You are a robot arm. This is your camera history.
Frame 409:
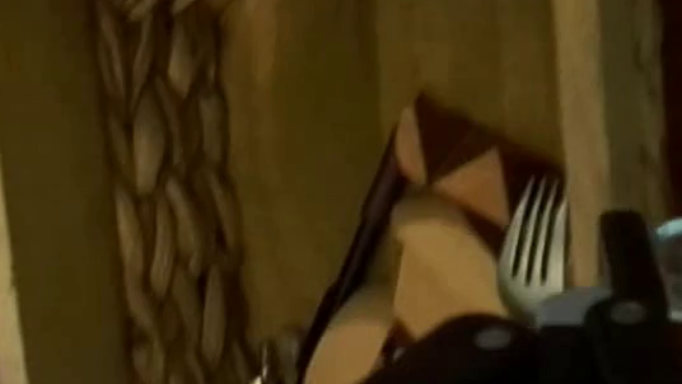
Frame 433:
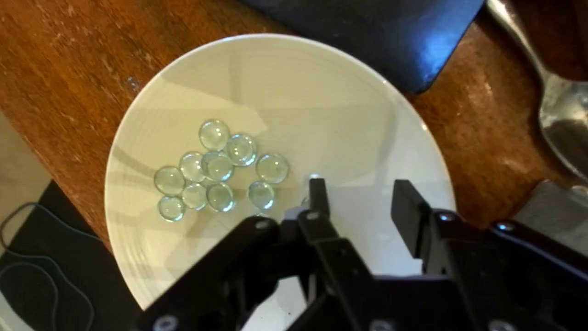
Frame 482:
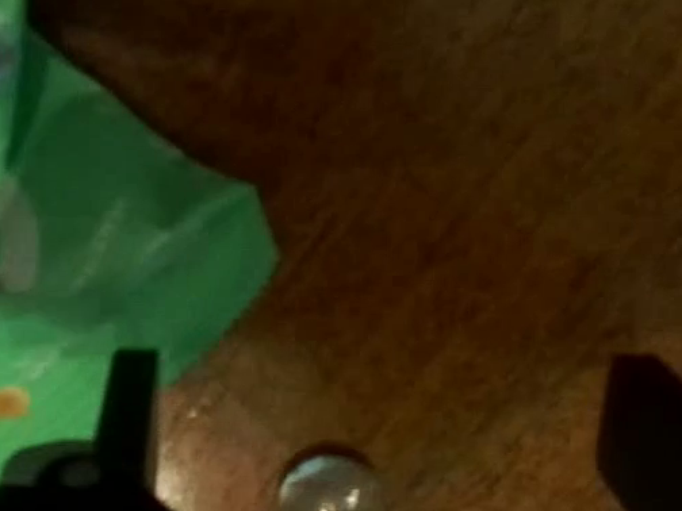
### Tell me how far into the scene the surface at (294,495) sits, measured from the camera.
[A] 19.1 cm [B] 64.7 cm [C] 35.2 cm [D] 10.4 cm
[A]

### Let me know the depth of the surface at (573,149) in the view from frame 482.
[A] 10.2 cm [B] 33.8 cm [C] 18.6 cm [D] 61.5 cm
[C]

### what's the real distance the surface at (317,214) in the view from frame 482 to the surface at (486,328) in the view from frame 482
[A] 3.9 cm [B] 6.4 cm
[A]

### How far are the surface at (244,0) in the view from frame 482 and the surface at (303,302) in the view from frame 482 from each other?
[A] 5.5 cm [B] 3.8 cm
[A]

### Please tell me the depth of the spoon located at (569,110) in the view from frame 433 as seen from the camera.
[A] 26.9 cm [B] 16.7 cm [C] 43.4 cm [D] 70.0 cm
[B]

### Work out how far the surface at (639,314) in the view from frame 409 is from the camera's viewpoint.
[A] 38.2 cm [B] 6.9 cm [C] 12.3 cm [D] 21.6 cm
[C]

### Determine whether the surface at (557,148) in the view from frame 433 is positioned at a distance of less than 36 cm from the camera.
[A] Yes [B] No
[A]

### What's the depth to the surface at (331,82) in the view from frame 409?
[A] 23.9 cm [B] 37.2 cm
[B]

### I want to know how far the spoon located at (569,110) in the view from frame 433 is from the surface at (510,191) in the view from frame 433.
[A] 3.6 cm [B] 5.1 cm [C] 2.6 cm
[B]

